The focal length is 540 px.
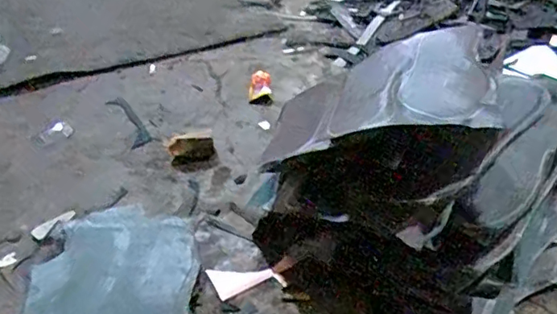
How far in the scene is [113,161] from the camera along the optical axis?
38.17 inches

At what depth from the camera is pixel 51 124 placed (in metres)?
1.048

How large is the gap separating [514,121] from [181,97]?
711 millimetres

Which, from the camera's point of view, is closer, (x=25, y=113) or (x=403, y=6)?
(x=25, y=113)

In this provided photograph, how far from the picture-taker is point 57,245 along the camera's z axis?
828 millimetres

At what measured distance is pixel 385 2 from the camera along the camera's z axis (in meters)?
1.308

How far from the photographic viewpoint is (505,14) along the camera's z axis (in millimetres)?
1161

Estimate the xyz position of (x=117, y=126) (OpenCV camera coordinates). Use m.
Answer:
(-0.316, -0.061, 1.064)

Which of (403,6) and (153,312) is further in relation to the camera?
(403,6)

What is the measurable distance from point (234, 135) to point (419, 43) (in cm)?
44.7

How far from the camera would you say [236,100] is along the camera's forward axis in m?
1.105

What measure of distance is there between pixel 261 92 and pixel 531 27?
569mm

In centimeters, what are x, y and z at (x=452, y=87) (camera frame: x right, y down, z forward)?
(17.7, -7.1, 55.3)

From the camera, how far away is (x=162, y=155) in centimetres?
97.3

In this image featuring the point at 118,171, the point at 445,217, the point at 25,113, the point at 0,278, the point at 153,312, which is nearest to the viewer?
the point at 445,217

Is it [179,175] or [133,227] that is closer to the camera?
[133,227]

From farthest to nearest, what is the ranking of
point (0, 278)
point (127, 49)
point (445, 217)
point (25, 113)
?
point (127, 49) → point (25, 113) → point (0, 278) → point (445, 217)

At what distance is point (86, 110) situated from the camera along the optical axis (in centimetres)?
108.5

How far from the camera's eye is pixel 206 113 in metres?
1.083

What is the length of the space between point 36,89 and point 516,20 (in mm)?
1010

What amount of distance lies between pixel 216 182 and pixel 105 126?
287 mm

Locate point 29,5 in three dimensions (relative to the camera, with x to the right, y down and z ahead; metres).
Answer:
(-0.566, -0.345, 1.235)

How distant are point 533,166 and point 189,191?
0.539m
